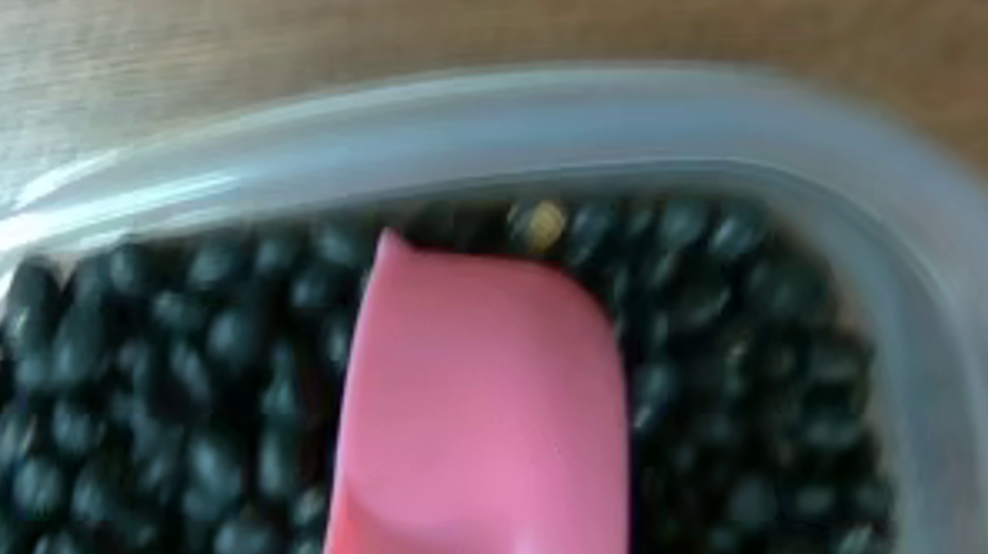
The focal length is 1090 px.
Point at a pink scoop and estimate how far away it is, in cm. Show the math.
Pixel: (475, 535)
Opposite edges: (336, 487), (624, 524)
Span in pixels = √((624 - 336)² + (524 - 487)²) = 290 px
Real span ≈ 3.8 cm
Distance from the camera = focal length · real span / span in pixels = 1090 · 3.8 / 290 = 14.3 cm
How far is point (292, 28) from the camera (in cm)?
21.4
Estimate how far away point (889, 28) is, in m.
0.18
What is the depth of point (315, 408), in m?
0.15
